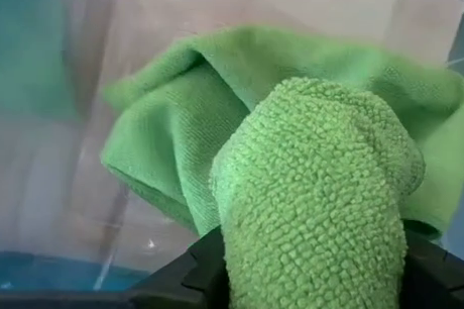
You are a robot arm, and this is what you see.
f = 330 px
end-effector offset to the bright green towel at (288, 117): left 0.8 cm; up 4.0 cm; back 1.9 cm
